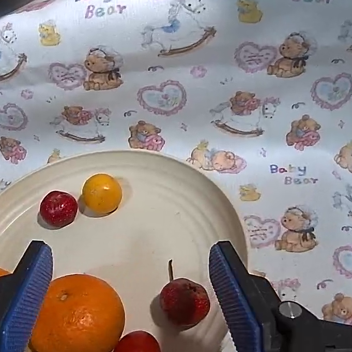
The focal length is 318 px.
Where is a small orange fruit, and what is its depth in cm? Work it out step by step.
Pixel: (101, 194)
Opposite edges: (82, 204), (120, 184)
Size in pixels = √((120 − 82)² + (204 − 184)²) = 43 px
True size ≈ 3.1 cm
Distance = focal length × true size ÷ size in pixels = 318 × 3.1 ÷ 43 = 22.9 cm
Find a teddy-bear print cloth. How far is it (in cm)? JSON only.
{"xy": [338, 125], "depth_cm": 21.4}
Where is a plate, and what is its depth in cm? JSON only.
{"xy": [183, 177], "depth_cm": 21.8}
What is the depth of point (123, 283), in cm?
18.1
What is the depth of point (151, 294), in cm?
17.2
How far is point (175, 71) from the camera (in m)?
0.208
